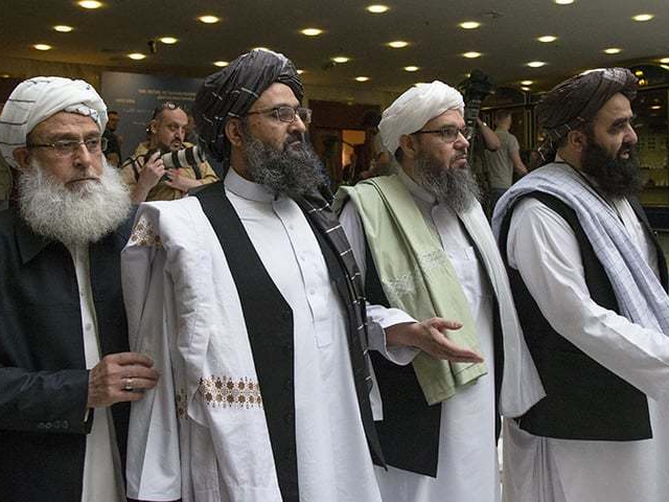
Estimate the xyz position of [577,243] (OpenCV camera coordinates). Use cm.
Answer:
(66, -2, 219)

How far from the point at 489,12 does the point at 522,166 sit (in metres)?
2.62

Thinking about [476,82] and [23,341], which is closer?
[23,341]

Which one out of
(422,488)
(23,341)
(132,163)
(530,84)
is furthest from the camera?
(530,84)

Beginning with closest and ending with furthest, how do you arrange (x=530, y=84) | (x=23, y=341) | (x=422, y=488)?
(x=23, y=341)
(x=422, y=488)
(x=530, y=84)

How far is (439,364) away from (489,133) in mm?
4748

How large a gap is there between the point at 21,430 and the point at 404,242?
1.07 m

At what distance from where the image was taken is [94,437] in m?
1.61

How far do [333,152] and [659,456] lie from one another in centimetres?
770

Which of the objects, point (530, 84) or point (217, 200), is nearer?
point (217, 200)

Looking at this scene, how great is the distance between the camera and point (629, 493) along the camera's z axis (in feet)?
7.27

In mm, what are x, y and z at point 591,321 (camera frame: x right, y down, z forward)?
(651, 179, 2062)

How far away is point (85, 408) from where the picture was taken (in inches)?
59.3

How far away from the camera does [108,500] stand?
63.5 inches

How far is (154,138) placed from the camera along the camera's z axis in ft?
12.9

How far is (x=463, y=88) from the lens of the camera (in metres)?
3.97

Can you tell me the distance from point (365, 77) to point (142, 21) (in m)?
5.36

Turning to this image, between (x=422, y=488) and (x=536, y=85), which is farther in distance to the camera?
(x=536, y=85)

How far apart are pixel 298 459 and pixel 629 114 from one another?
4.63ft

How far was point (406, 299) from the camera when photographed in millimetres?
2128

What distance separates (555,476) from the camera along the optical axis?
2301 millimetres

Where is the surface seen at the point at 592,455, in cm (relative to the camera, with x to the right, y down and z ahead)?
(71, 56, 224)

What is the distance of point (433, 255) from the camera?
2.18 metres
